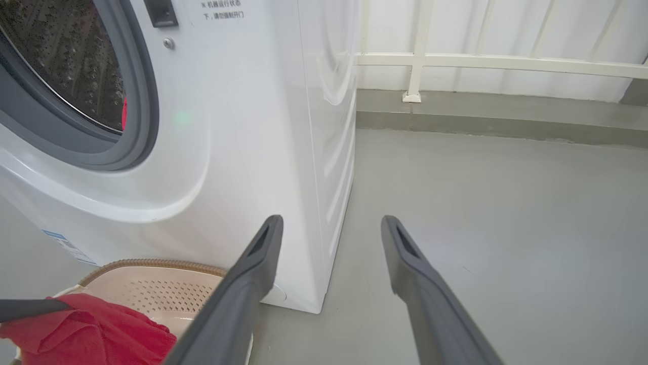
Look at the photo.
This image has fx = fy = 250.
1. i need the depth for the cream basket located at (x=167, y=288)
415 mm.
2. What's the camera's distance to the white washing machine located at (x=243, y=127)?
199 mm.
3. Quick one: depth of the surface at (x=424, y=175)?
702 mm.
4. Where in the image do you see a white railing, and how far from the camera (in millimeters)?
(x=455, y=61), 805 mm
